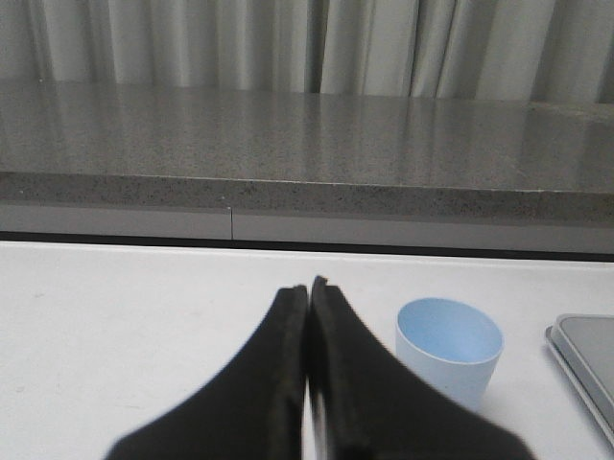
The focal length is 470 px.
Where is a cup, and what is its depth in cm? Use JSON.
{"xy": [448, 342], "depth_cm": 38.5}
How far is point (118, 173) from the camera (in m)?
0.574
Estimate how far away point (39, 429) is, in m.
0.348
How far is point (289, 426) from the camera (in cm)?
6.6
